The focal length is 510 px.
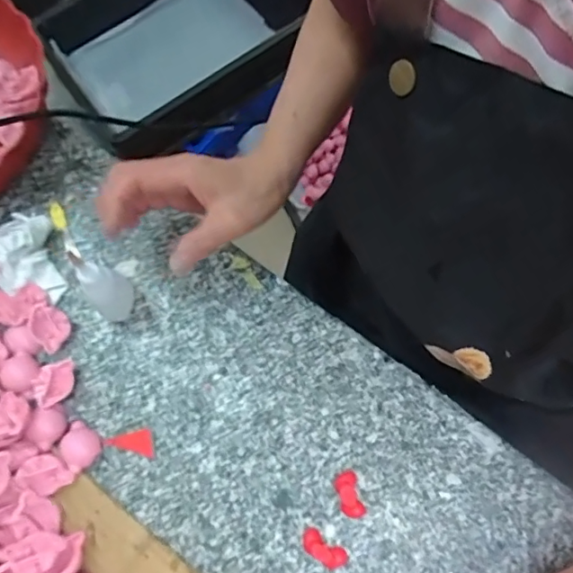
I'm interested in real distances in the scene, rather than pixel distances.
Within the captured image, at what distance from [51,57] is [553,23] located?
54.83 inches

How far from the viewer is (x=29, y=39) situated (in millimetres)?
497

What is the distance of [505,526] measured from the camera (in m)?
0.329

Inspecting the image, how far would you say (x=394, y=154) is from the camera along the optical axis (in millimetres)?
279

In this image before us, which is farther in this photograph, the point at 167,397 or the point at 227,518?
the point at 167,397

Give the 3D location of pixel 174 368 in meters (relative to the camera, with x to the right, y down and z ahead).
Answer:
(-0.088, 0.066, 0.402)

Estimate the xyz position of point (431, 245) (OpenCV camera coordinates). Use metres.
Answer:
(0.081, -0.022, 0.282)

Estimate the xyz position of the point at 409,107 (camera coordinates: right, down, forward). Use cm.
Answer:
(6.2, -8.8, 26.0)

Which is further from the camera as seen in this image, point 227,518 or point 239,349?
point 239,349

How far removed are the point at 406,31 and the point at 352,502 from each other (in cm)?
28.4

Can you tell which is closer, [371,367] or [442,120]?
[442,120]

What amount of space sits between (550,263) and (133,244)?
0.332 meters

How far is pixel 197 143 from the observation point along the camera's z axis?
1258 mm

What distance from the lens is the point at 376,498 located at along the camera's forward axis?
1.135 feet

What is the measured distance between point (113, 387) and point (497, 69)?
1.098ft

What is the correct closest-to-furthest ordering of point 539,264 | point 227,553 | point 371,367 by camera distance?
1. point 539,264
2. point 227,553
3. point 371,367

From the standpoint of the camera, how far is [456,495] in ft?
1.117

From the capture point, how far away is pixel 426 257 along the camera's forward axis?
0.286 m

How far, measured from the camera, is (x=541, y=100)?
0.726ft

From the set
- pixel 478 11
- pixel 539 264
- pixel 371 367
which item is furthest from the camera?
pixel 371 367

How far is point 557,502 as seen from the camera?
0.331m

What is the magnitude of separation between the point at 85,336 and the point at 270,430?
170mm

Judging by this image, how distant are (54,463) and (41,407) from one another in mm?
44
